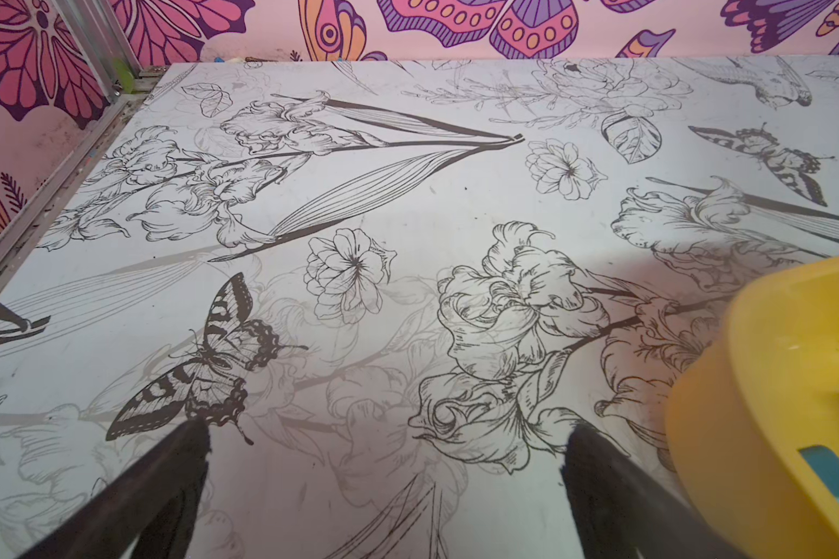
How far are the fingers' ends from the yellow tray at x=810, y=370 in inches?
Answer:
Around 8.3 inches, I'd say.
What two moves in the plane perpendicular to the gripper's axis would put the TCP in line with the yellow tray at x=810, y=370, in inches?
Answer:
The gripper should go 7.8 inches right and 1.6 inches down.
